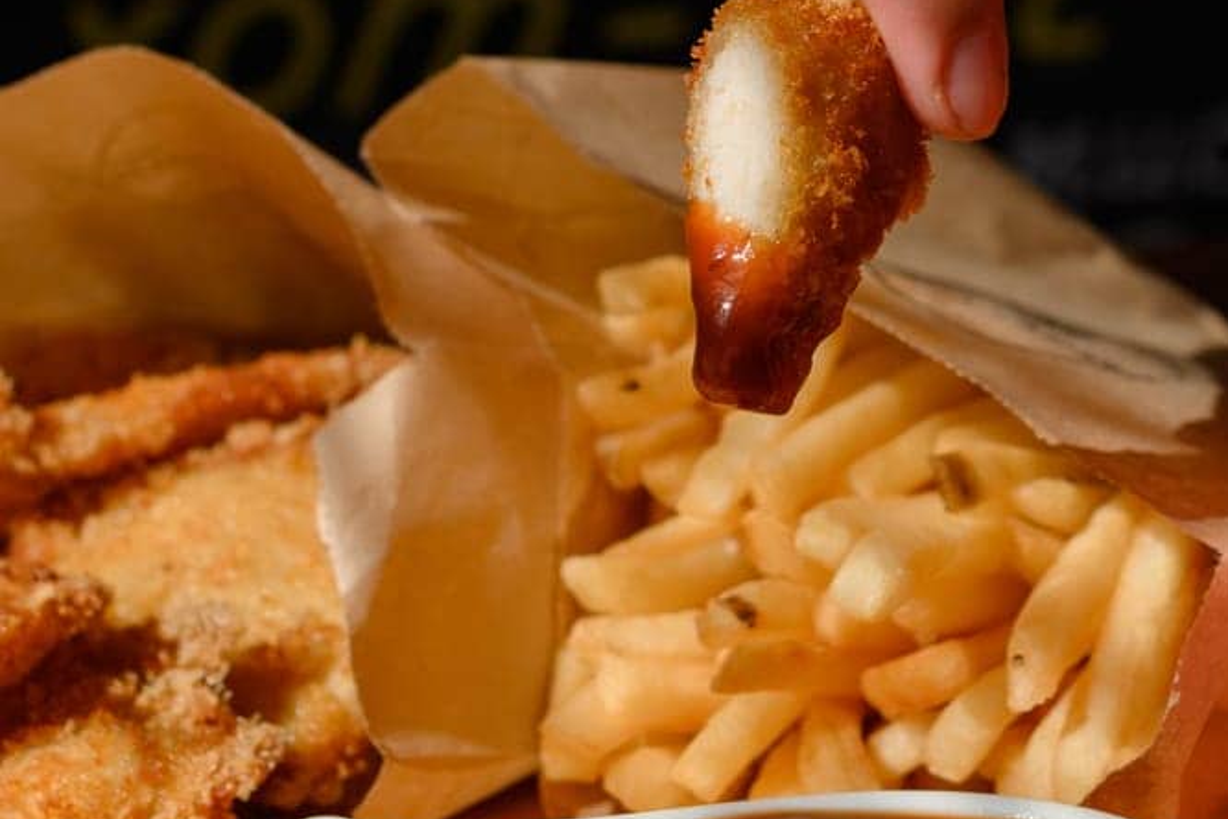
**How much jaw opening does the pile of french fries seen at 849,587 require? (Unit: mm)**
76 millimeters

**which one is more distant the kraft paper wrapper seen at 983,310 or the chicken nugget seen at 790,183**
The kraft paper wrapper, it's more distant.

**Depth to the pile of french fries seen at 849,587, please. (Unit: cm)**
About 55.7 centimeters.

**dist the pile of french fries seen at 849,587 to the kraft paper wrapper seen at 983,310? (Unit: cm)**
Looks like 7.3 centimeters.

